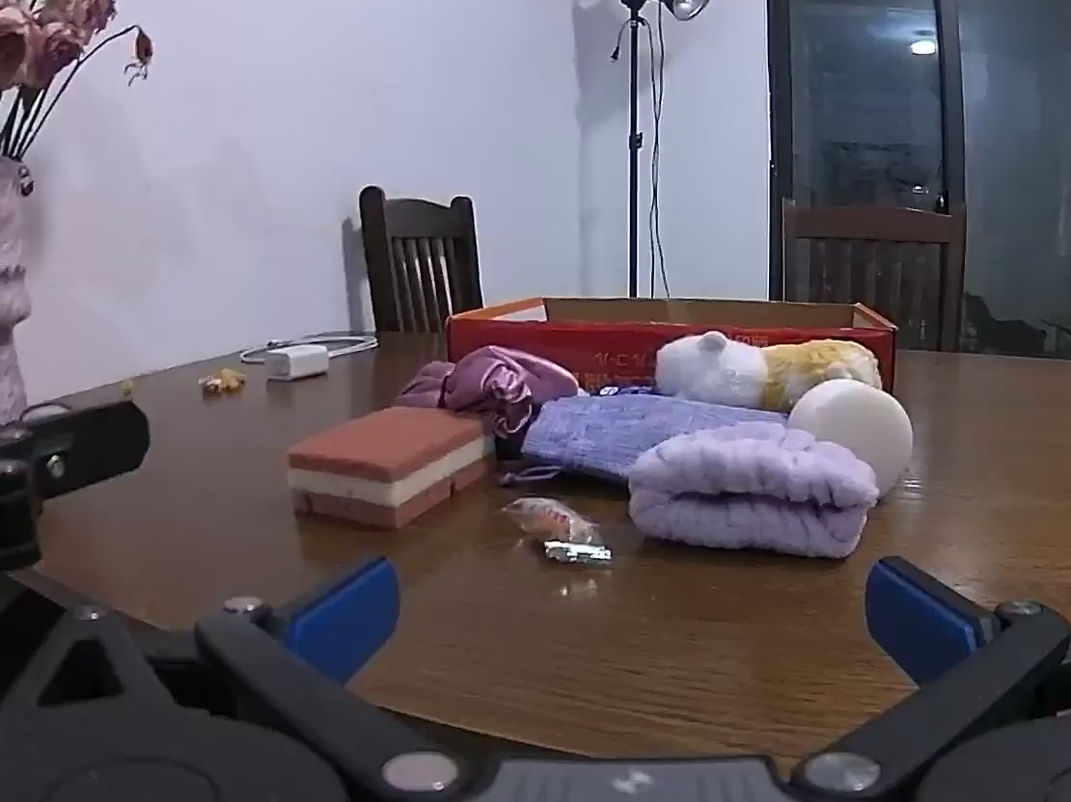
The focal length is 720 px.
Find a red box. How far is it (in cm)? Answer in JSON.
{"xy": [603, 338], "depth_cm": 50.2}
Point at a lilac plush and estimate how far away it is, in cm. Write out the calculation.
Location: (769, 487)
Opposite edges: (630, 474), (877, 497)
Span in the image = sqrt((877 - 630)^2 + (497 - 474)^2) = 248 px
Actual span: about 10.1 cm
Depth = focal length * actual span / span in the image = 720 * 10.1 / 248 = 29.3 cm
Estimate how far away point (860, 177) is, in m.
2.159
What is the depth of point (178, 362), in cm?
78.0
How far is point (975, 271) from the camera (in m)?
2.147
